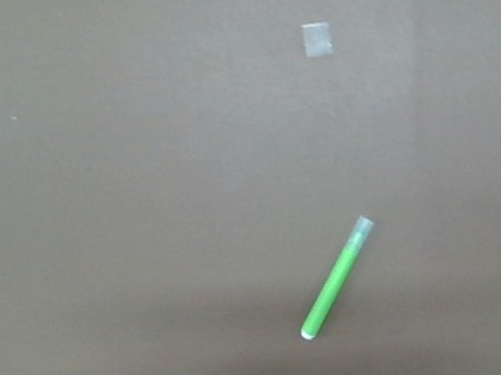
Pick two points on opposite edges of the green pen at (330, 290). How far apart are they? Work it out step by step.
Real span: about 12.9 cm
Edges: (306, 337), (367, 220)
Span in pixels = sqrt((367 - 306)^2 + (337 - 220)^2) = 132 px
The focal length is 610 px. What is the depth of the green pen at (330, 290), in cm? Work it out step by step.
Depth = focal length * real span / span in pixels = 610 * 12.9 / 132 = 59.6 cm
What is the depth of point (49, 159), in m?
0.591
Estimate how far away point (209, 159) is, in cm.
58.9
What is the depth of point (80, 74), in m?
0.582
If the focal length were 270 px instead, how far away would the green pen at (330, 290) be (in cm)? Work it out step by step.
Depth = focal length * real span / span in pixels = 270 * 12.9 / 132 = 26.4 cm
